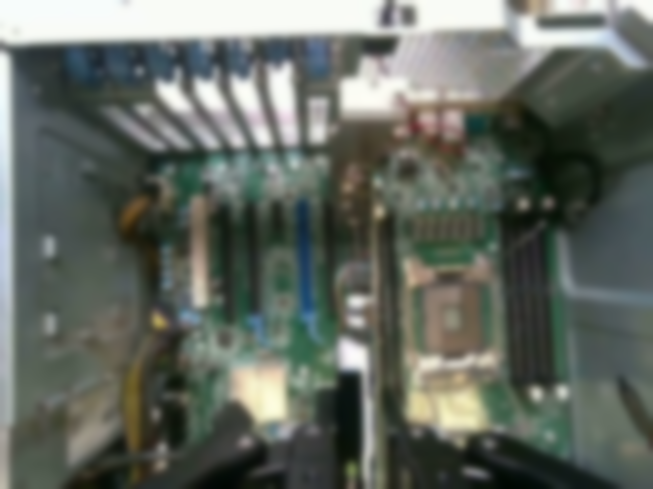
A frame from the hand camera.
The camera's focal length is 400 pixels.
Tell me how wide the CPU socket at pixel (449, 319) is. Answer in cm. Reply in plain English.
A grasp on the CPU socket at pixel (449, 319) requires a jaw opening of about 7.6 cm.
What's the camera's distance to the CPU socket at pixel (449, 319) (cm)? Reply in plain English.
In camera coordinates, the CPU socket at pixel (449, 319) has a depth of 32.3 cm.
